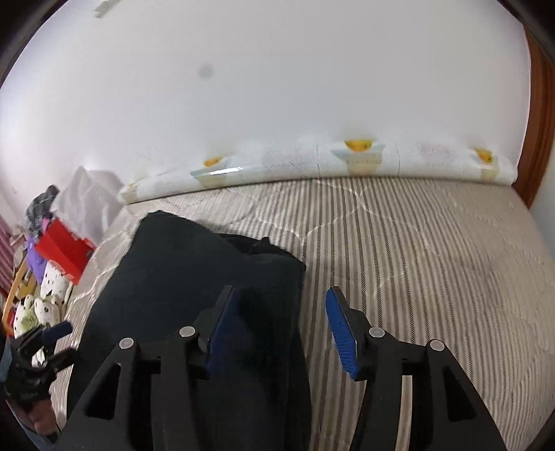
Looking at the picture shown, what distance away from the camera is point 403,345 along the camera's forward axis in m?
0.067

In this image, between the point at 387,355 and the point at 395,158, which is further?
the point at 395,158

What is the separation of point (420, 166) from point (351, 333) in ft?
1.092

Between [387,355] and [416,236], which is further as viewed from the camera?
[416,236]

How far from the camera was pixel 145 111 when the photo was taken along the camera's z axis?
344 millimetres

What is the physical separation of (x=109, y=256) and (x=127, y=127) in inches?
11.89

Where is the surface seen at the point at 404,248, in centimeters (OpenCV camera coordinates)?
(15.1, 1.8, 22.7)

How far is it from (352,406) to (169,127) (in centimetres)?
53.1

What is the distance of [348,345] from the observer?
73 millimetres

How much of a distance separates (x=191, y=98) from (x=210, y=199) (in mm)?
208

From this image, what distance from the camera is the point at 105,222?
19.34 inches

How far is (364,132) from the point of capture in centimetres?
31.5

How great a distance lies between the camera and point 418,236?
23.3 cm

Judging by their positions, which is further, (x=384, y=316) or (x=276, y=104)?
(x=276, y=104)

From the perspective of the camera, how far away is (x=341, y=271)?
0.228 m

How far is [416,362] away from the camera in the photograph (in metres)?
0.057

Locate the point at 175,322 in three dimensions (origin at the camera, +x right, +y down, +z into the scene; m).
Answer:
(-0.068, 0.058, 0.120)

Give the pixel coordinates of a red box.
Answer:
(63, 248)
